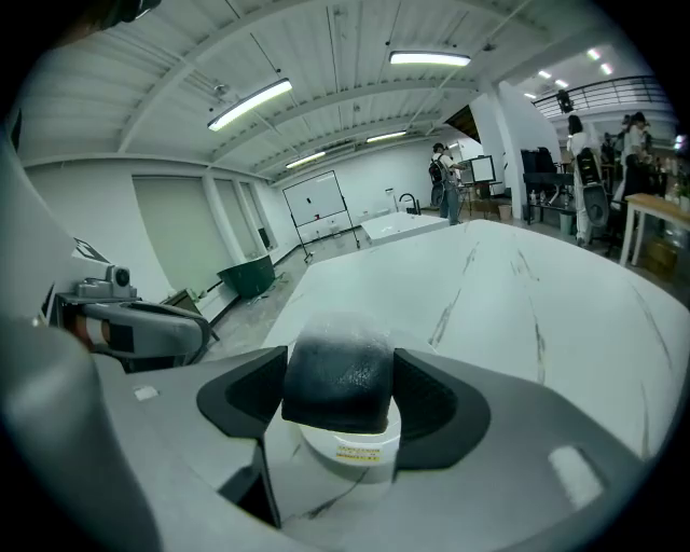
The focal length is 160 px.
Give the depth of the spot at [212, 145] relative to the camera. (Unit: metres) 2.09 m.
Range to the spot at [332, 204]? (Unit: metres) 3.43 m.
What's the camera depth reading for the spot at [233, 166]? (Unit: metres) 3.06 m.
the spot at [245, 232] further than 8.3 m from cam Nope.
Next: the spot at [248, 166] or the spot at [391, 151], which is closer to the camera? The spot at [248, 166].
